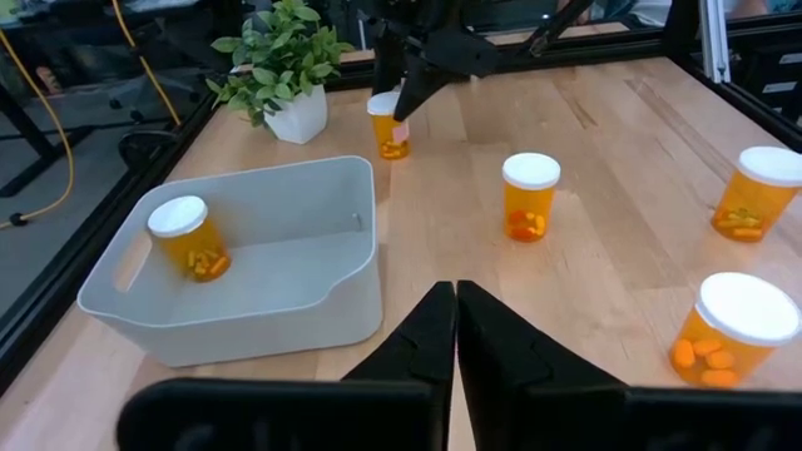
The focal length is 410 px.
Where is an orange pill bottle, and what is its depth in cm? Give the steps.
Location: (182, 227)
Endpoints: (169, 201), (208, 279)
Size in the image = sqrt((208 - 169)**2 + (279 - 201)**2) = 87 px
Physical size ~ 7.4 cm
Distance from the camera = focal length * physical size / size in the image = 410 * 7.4 / 87 = 34.9 cm
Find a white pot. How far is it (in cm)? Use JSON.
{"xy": [296, 123], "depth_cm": 49.3}
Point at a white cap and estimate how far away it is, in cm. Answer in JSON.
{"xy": [744, 306], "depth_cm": 21.8}
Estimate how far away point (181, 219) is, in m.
0.328
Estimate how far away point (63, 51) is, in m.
2.770
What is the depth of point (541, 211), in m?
0.339
